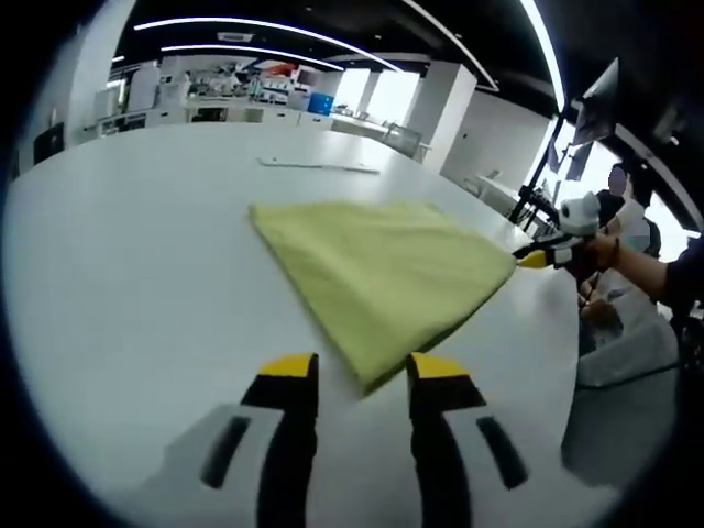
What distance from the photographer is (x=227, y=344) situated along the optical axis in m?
0.121

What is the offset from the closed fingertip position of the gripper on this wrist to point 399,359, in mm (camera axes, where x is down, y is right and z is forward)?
(18, 30, 26)

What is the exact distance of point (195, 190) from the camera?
24.7cm

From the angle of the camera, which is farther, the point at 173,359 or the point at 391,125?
the point at 391,125

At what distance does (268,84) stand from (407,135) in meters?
4.036

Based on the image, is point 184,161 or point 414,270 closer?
point 414,270

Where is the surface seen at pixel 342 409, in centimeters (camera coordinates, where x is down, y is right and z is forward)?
(8.5, -1.1, 11.3)

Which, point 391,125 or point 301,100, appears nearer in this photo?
point 301,100

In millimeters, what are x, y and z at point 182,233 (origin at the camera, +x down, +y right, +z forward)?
(-27, -178, 180)

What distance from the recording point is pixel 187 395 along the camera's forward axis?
85 mm

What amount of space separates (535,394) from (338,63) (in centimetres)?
776.8

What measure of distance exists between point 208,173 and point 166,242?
0.194 metres

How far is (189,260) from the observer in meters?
0.161

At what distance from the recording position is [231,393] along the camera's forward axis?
98 millimetres

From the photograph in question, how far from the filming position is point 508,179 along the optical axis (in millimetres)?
3705

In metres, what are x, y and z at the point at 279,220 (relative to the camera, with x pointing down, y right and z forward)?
(-0.045, -0.090, 0.246)

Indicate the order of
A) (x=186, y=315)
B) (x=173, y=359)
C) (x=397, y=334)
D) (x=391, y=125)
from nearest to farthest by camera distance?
(x=173, y=359), (x=186, y=315), (x=397, y=334), (x=391, y=125)

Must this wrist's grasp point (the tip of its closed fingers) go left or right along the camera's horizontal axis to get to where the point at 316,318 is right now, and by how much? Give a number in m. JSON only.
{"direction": "left", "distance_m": 0.030}

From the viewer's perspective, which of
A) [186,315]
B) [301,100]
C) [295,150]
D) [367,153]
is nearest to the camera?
[186,315]

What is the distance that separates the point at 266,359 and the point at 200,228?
15.9 cm

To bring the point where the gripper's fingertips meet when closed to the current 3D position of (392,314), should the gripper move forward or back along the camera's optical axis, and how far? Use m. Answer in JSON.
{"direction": "forward", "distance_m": 0.060}

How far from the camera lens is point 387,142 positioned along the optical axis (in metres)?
2.701

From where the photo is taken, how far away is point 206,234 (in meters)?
0.192

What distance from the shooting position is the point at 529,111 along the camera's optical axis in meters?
2.990

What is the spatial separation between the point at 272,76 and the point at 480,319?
6.215 m

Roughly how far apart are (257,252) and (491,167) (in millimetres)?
4945

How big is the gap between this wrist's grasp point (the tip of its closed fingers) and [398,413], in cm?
4.9
